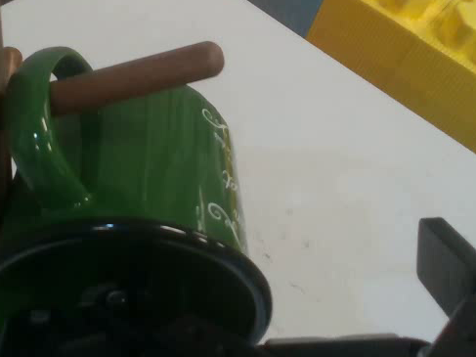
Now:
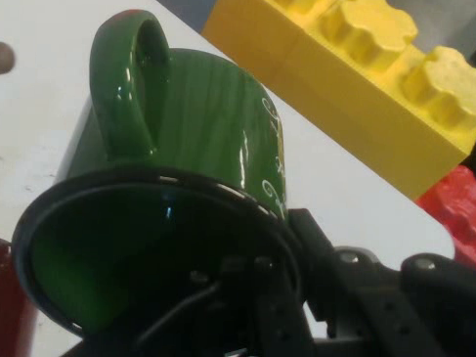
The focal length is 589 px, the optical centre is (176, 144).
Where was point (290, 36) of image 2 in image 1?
[402, 43]
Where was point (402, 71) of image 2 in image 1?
out of view
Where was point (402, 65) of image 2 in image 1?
out of view
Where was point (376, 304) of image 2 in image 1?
on the gripper
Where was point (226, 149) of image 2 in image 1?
moved
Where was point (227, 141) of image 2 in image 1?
moved
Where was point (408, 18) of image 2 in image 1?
out of view
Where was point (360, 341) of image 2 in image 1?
on the gripper
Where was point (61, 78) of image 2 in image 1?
hidden
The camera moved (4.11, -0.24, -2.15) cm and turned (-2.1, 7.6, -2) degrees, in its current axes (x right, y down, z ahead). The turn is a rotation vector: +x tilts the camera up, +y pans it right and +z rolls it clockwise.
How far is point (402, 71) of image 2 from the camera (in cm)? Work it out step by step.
In image 1: out of view, so can't triangulate
Depth: about 94.8 cm
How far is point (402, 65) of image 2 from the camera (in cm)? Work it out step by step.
In image 1: out of view, so can't triangulate
Depth: about 95.8 cm
